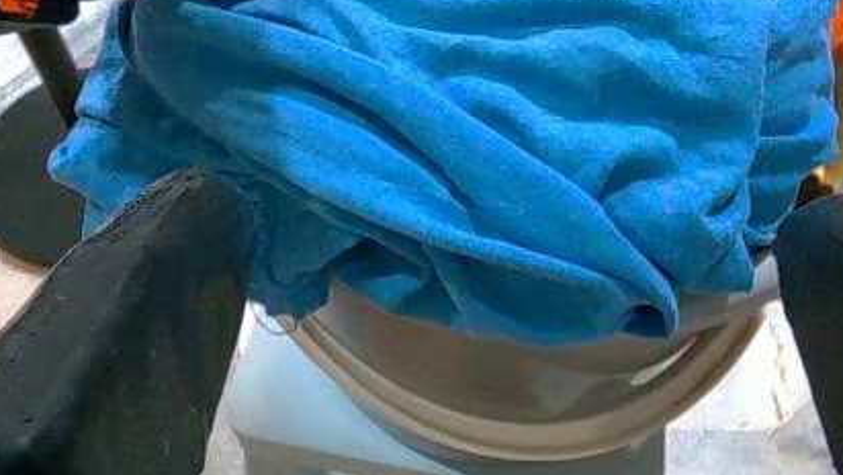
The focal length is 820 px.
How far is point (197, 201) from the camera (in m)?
0.091
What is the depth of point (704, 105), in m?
0.240
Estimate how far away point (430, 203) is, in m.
0.229
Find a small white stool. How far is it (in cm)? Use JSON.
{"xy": [301, 430], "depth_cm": 55.2}
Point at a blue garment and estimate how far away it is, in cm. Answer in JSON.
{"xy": [502, 111], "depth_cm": 23.7}
